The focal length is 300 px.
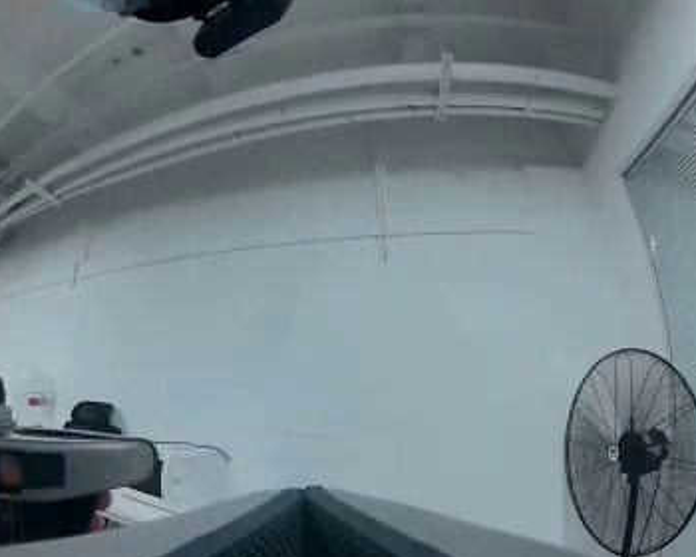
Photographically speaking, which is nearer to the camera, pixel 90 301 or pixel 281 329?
pixel 281 329

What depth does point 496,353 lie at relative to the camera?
4.905 feet

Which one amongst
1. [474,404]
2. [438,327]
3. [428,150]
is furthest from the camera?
[428,150]

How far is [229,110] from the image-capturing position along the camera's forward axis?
1.60 m

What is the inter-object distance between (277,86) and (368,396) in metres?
1.71

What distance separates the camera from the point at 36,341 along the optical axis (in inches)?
75.37

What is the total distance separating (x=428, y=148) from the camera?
2082mm

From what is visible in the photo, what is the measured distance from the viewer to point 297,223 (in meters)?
1.93

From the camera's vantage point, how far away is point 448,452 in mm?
1324

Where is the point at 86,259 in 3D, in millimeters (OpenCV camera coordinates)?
(-2288, -276, 2140)

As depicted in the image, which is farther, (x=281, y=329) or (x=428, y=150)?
(x=428, y=150)

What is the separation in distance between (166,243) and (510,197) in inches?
93.02

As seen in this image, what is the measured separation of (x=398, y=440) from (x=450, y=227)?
1.23m

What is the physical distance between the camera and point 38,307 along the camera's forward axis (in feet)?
6.75

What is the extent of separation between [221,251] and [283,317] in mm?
664

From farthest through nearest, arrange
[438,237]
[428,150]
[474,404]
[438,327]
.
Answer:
[428,150] > [438,237] > [438,327] > [474,404]

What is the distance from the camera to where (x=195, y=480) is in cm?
97.9

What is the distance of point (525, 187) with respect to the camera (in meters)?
1.88

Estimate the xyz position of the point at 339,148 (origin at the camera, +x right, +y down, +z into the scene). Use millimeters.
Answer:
(-49, -932, 2159)

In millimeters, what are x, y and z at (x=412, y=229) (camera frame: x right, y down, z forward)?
(381, -291, 1827)

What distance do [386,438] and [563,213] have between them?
172.7cm

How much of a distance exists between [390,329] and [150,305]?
162.6cm
